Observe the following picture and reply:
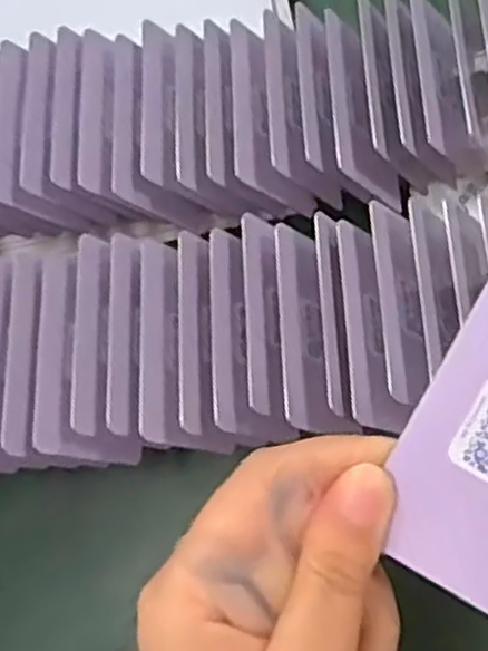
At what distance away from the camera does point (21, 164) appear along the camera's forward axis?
36.8 centimetres

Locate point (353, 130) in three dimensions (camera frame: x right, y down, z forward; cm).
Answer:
(4.9, -8.5, 34.6)

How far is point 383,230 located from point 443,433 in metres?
0.133

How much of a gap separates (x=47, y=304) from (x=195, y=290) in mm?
61

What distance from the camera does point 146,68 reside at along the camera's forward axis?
0.374m

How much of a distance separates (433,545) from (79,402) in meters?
0.163

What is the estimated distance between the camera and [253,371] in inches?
12.45

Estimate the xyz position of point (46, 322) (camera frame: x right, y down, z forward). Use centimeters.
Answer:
(-7.9, -0.2, 34.0)

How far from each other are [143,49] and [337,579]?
0.270 meters

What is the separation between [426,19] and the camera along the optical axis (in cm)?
35.7

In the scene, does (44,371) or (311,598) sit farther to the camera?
(44,371)

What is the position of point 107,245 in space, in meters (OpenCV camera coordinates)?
(-0.056, -0.034, 0.347)

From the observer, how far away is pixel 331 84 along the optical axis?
1.142 ft

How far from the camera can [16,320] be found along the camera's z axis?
1.124ft

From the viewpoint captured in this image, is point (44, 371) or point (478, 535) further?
point (44, 371)

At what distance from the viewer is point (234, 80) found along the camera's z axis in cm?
36.3

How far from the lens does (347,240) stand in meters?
0.325

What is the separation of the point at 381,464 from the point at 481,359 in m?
0.039

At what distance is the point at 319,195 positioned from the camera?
0.337m

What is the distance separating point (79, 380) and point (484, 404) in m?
0.174
